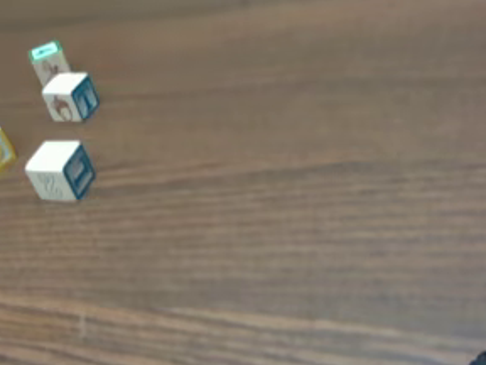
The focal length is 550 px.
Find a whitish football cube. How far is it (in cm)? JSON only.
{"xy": [59, 169], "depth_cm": 35.8}
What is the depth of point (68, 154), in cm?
36.8
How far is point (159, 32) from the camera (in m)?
0.565
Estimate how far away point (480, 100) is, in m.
0.364
